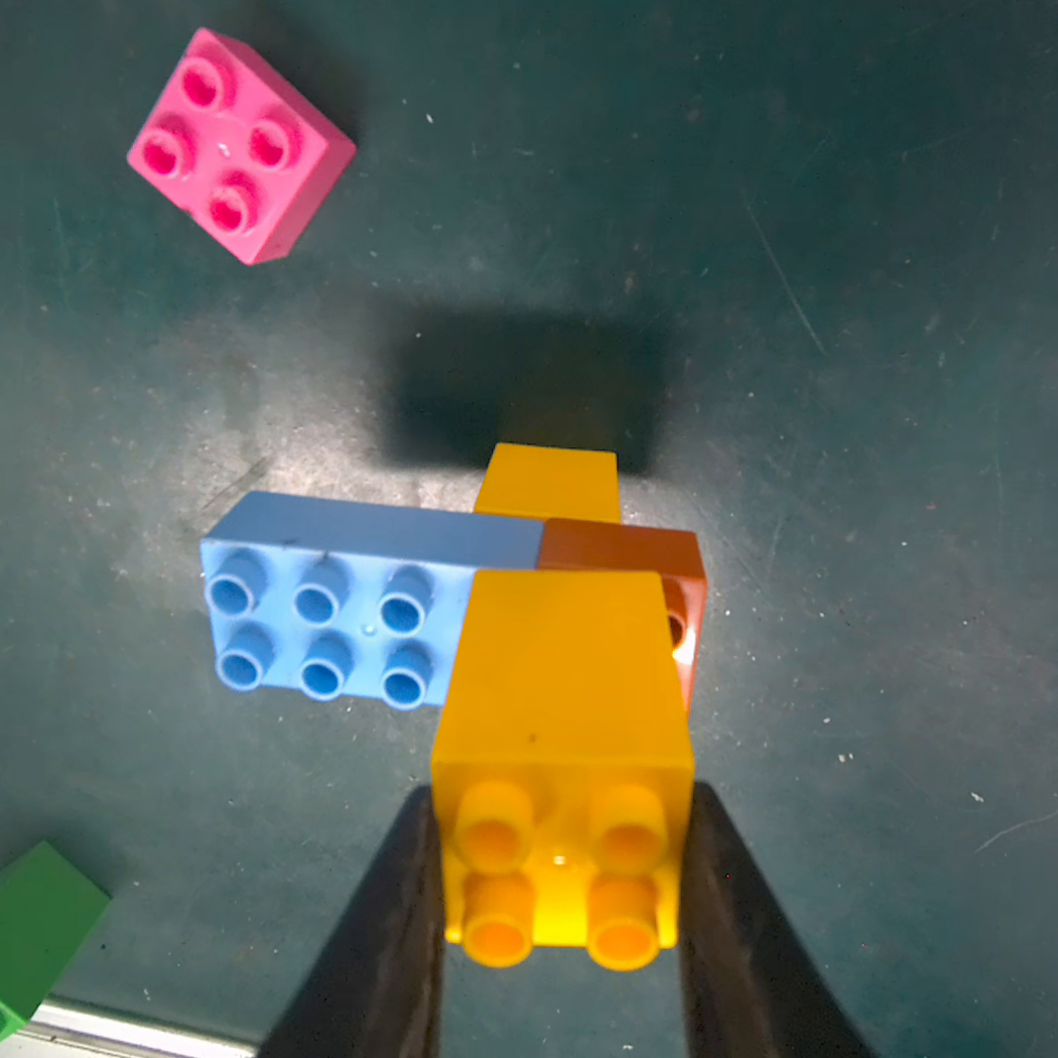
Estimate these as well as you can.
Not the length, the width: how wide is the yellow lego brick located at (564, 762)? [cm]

3.2 cm.

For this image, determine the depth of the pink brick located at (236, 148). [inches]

5.7 in.

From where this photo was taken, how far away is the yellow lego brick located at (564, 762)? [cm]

8.1 cm.

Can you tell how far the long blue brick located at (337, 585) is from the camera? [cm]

12.7 cm.

